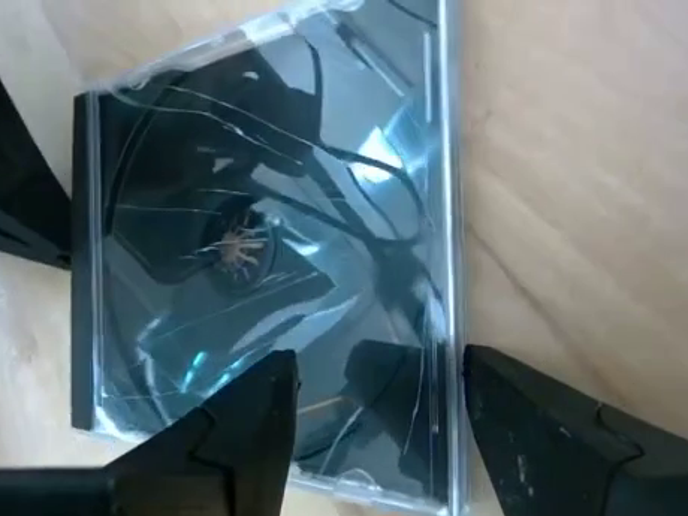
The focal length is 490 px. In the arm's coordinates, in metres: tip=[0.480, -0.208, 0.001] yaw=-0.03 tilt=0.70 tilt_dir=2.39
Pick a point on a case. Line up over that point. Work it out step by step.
Case: pixel (266, 241)
Where the gripper would land: (377, 358)
Gap right in the image ≈ -0.029 m
Gap up in the image ≈ 0.028 m
Image right, in the arm's axes = (cos(yaw), sin(yaw)) = (cos(-0.03), sin(-0.03)) = (1.000, -0.030)
Image up, in the arm's axes = (-sin(yaw), cos(yaw)) = (0.030, 1.000)
Move = gap right · image right + gap up · image up = -0.029 · (1.000, -0.030) + 0.028 · (0.030, 1.000) = (-0.028, 0.029) m
Target = tip + move = (0.480, -0.208) + (-0.028, 0.029) = (0.452, -0.179) m
Distance to move = √((-0.028)² + 0.029²) = 0.040 m
Lined up before moving (within 0.02 m)? 0.040 ≥ 0.02, so no
